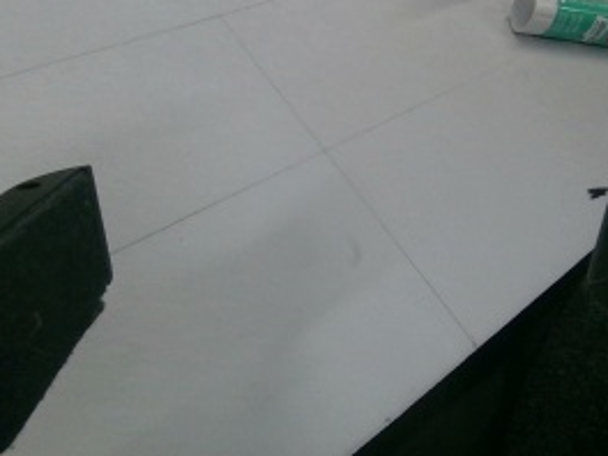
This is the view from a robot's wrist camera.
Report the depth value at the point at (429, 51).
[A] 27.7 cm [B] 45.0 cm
[A]

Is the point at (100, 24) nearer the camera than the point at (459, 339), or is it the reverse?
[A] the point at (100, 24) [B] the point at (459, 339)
[B]

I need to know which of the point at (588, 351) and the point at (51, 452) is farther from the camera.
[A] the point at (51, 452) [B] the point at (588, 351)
[B]

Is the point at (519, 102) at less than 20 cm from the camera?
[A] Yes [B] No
[B]

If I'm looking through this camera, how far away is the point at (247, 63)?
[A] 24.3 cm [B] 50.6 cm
[A]

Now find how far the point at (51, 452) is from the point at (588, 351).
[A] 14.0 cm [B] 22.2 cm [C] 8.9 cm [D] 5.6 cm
[B]

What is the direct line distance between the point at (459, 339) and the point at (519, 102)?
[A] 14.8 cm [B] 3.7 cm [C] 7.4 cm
[A]

